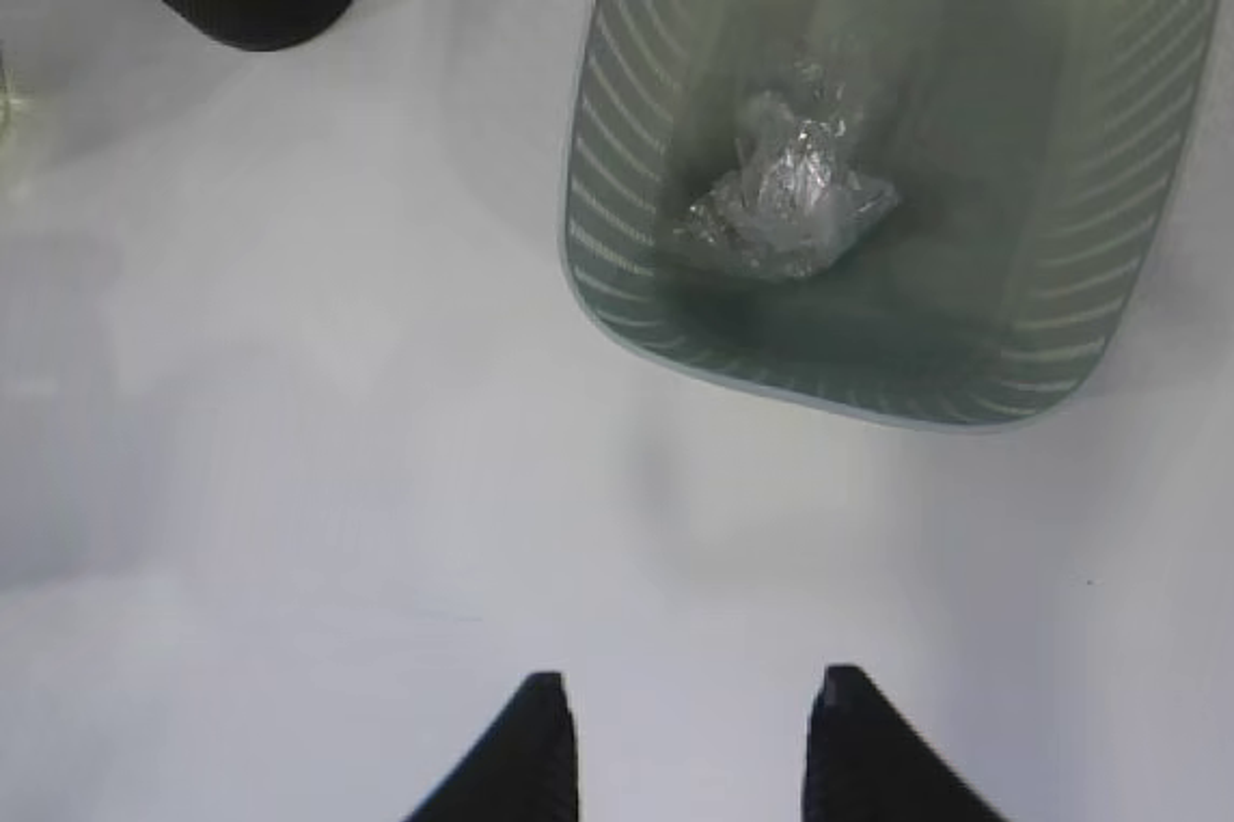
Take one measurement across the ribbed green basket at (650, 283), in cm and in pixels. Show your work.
Real span ≈ 15.5 cm
Edges: (566, 213), (1163, 213)
Span in the image = 1163 − 566 = 597 px
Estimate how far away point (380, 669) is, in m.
0.378
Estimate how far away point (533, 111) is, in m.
0.376
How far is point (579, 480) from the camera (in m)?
0.372
